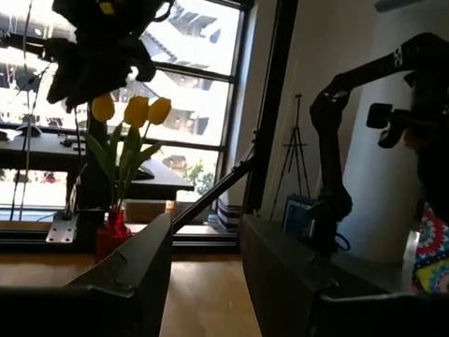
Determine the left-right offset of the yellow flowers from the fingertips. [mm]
That's 88 mm left.
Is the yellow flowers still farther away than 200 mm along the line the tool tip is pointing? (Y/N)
Y
